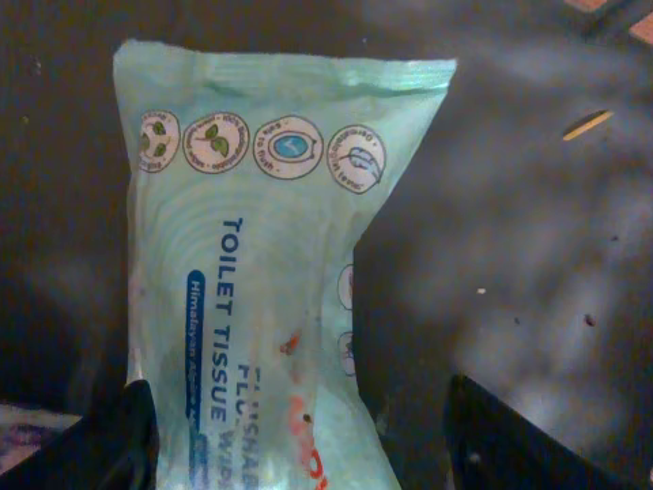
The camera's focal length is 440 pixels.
Q: Sideways and up-down adjustment to point the claw at the green packet? In inches, please. A rough figure will do. Digits only. Count right and up as positive.
A: (0, 2)
